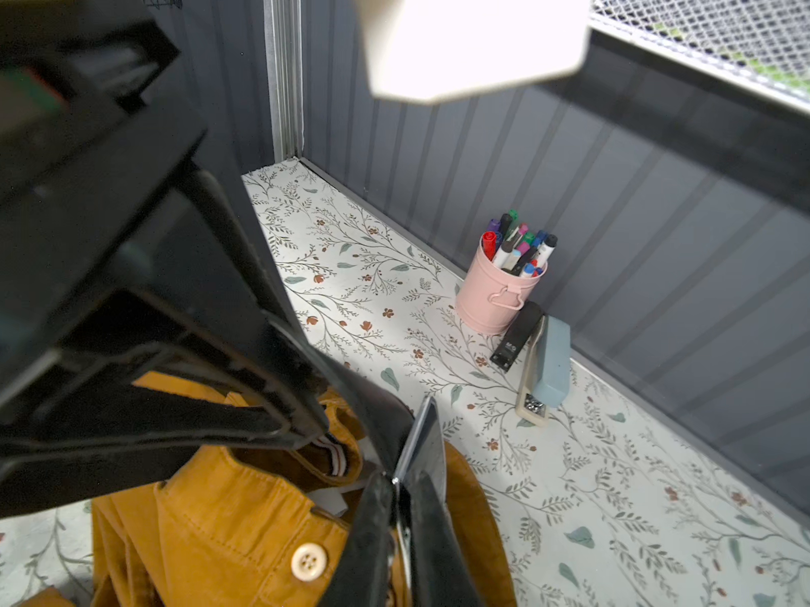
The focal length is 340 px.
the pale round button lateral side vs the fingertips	left
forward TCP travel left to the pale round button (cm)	2
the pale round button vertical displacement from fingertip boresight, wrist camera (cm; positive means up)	-8
